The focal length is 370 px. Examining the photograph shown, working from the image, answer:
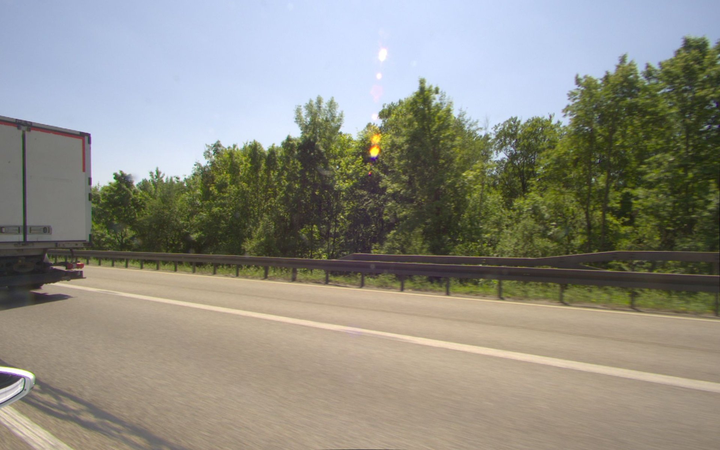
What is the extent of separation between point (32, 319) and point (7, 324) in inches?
13.3

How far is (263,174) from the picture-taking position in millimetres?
25571

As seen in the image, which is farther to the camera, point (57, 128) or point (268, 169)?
point (268, 169)

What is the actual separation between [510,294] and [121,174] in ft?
111

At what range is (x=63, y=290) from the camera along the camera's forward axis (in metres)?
9.76

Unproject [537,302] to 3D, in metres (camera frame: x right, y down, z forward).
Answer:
(4.06, 1.55, 8.46)

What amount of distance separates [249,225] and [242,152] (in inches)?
337

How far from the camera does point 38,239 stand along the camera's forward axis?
8048 mm

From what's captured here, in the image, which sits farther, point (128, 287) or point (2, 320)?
point (128, 287)

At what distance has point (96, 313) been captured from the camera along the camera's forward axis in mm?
6970

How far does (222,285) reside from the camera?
1094 centimetres

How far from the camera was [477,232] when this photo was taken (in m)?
16.7

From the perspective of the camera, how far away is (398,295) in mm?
9071

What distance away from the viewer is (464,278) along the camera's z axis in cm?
920

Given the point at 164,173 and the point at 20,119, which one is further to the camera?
the point at 164,173

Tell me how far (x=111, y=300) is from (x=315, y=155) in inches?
625

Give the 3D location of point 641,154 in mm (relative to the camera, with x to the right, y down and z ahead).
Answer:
(12115, -3200, 15855)

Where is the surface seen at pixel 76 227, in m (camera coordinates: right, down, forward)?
(-6.69, -0.11, 8.68)

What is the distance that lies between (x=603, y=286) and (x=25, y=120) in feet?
41.7

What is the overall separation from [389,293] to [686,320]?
5.78 m

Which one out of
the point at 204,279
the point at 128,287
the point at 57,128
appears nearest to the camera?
the point at 57,128

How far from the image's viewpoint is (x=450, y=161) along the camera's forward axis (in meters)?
18.8

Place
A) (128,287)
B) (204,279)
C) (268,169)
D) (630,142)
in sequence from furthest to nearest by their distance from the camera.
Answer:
(268,169) → (630,142) → (204,279) → (128,287)
